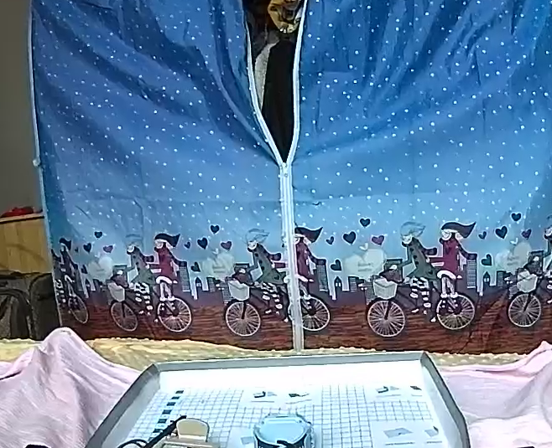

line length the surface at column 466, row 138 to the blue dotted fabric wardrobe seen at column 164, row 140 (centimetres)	75
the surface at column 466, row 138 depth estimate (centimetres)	113
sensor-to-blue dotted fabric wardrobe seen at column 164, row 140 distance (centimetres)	132
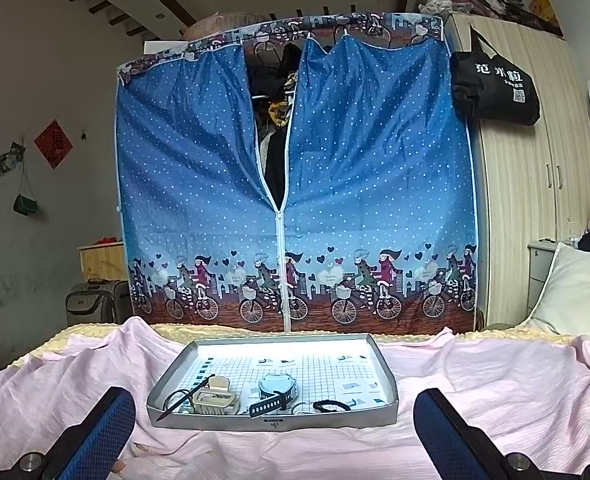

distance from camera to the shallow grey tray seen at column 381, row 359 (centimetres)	51
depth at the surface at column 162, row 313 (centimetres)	137
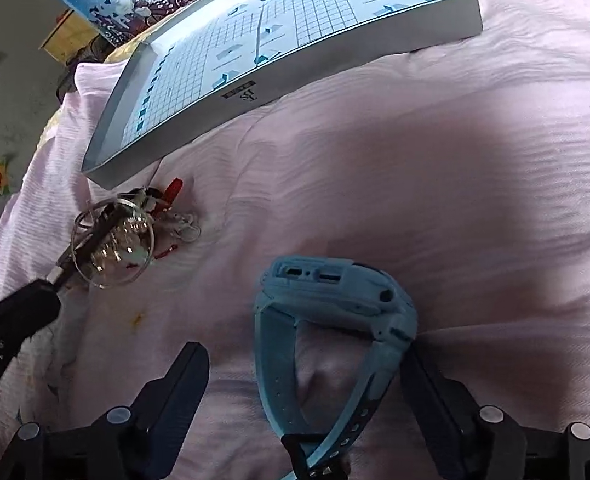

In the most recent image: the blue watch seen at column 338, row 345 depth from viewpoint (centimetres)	11
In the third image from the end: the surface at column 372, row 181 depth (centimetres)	119
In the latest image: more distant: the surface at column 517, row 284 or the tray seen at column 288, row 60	tray seen at column 288, row 60
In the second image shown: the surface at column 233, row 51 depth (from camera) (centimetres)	128
